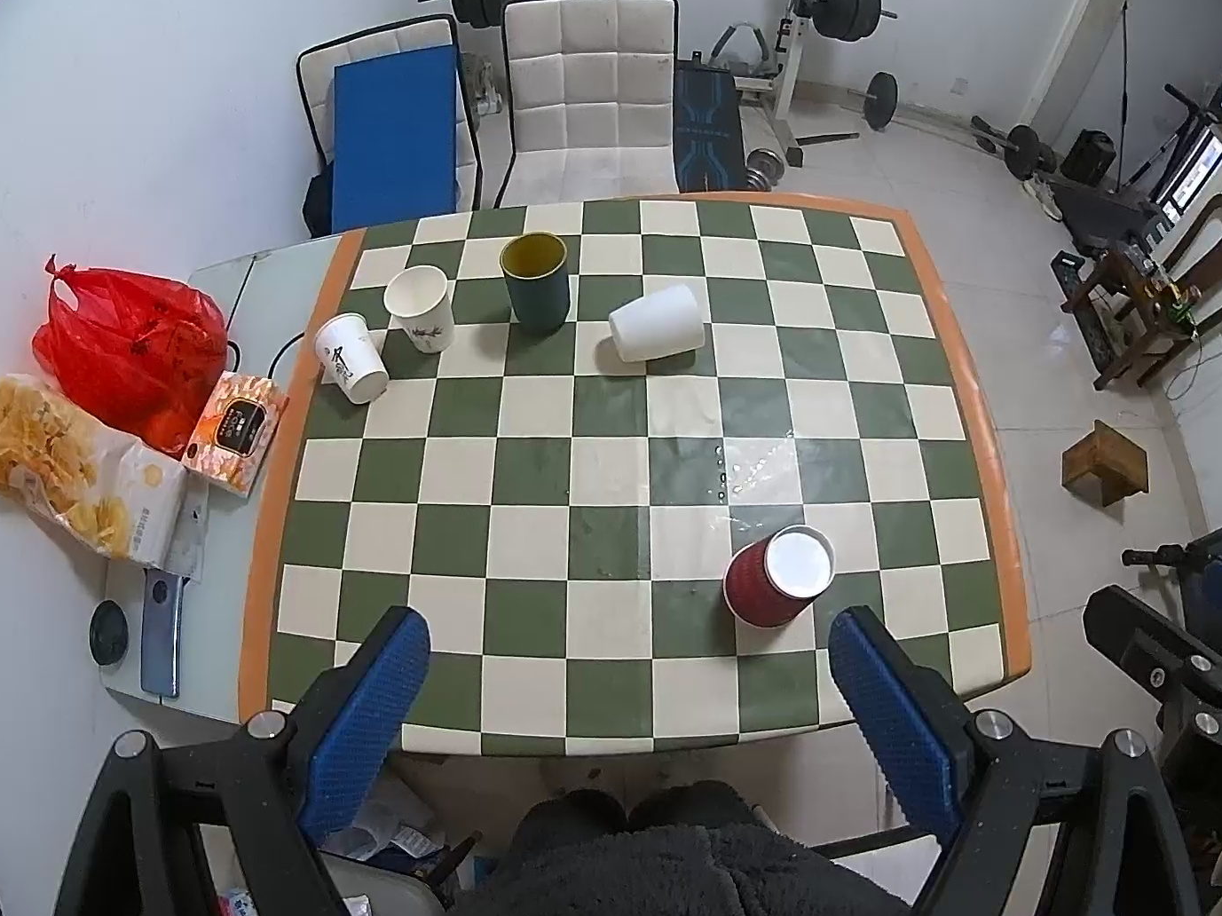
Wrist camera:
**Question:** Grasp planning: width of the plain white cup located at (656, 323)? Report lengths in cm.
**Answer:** 7.3

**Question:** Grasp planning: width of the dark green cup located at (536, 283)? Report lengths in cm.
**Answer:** 6.7

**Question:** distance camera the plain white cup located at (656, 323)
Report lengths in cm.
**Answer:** 55.9

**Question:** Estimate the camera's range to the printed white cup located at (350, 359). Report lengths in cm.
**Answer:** 54.2

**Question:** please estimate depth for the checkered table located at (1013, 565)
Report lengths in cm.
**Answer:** 51.7

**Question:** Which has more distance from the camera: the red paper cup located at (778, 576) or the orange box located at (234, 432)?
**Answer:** orange box

